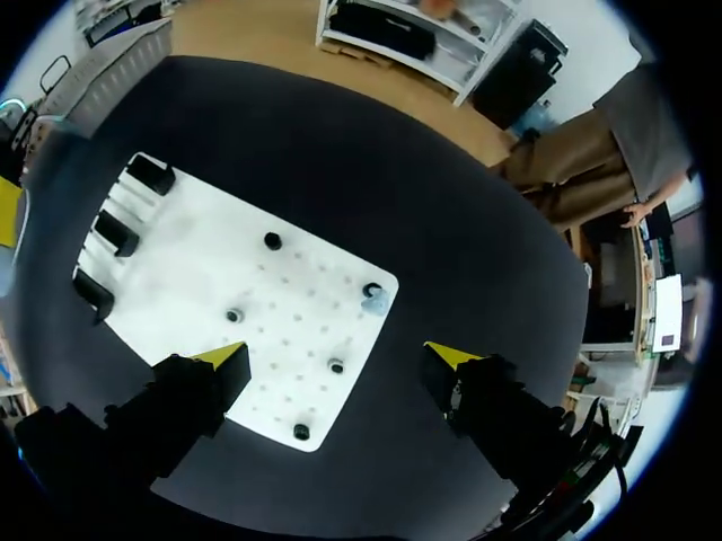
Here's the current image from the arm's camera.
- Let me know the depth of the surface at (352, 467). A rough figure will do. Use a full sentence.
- From the lens, the surface at (352, 467) is about 152 millimeters away.
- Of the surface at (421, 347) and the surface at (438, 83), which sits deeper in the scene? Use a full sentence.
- Of the surface at (421, 347) and the surface at (438, 83), the one sitting further away is the surface at (438, 83).
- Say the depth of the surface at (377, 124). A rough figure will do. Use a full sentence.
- The z-distance from the camera to the surface at (377, 124) is 221 millimeters.
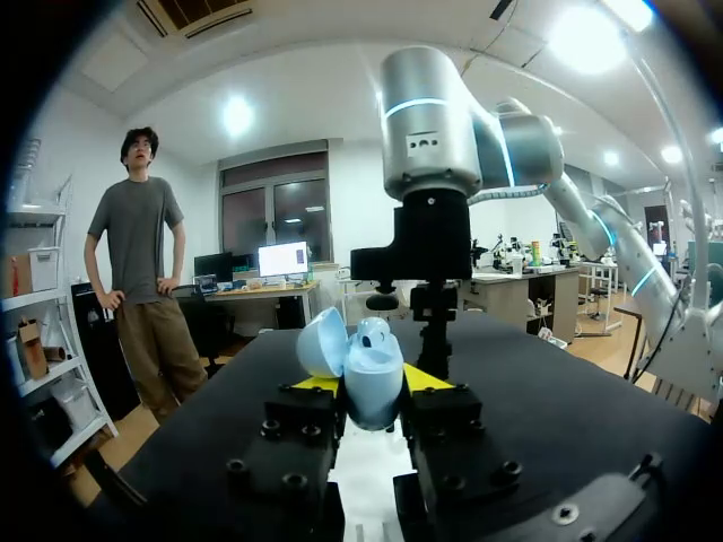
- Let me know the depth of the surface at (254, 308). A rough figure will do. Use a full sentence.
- From the lens, the surface at (254, 308) is about 2604 millimeters away.
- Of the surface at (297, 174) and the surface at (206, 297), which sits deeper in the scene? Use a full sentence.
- Of the surface at (297, 174) and the surface at (206, 297), the one sitting further away is the surface at (297, 174).
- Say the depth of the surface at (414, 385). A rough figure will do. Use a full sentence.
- The z-distance from the camera to the surface at (414, 385) is 91 millimeters.
